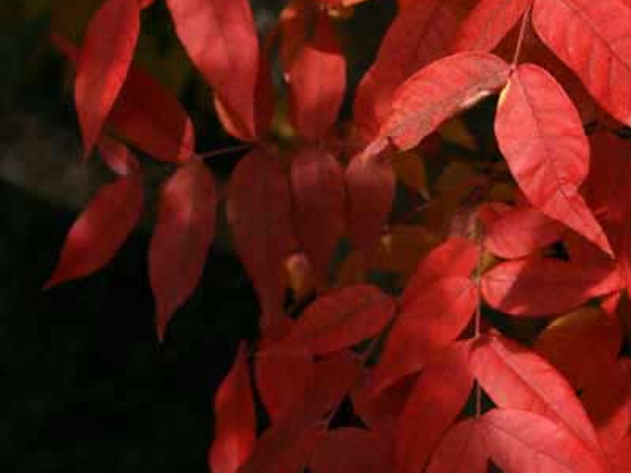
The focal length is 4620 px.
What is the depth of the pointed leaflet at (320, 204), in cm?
126.4
